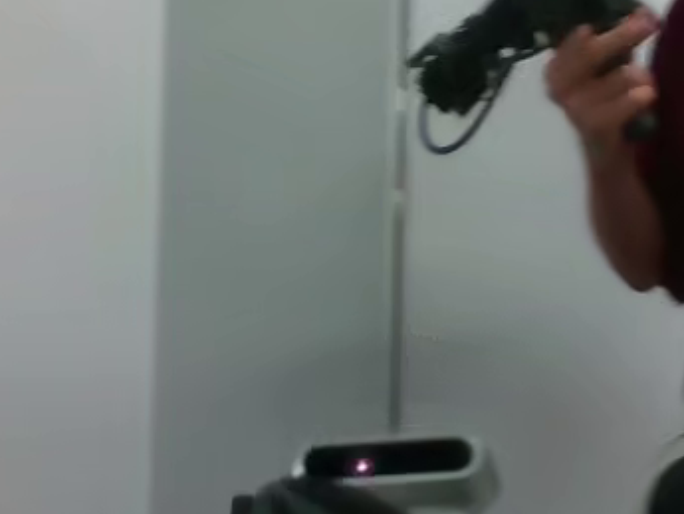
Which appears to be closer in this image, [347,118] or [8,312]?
[8,312]

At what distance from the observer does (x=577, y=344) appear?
136.9 cm

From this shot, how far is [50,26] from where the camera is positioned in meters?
0.857

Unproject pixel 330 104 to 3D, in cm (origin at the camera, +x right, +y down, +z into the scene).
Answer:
(-1.4, -18.4, 145.4)

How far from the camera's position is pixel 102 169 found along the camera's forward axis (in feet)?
2.787

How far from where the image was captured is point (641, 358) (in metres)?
1.370

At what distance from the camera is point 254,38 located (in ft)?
4.892

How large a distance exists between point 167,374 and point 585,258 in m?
0.499

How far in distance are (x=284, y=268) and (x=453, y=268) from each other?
19.7 centimetres

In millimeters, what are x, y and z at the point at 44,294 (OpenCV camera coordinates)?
(-204, 26, 826)

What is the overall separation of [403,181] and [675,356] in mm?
368

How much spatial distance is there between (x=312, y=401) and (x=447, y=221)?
10.28 inches

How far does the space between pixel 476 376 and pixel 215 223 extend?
14.11 inches

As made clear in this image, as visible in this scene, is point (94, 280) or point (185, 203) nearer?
point (94, 280)

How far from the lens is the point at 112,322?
83.5 cm

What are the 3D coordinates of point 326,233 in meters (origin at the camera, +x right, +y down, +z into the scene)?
(-0.019, -0.028, 1.417)

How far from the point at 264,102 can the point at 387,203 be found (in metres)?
0.200

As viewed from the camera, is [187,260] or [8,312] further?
[187,260]

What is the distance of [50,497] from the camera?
810mm

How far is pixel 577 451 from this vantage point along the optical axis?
1359mm

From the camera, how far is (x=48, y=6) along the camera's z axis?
0.859 metres
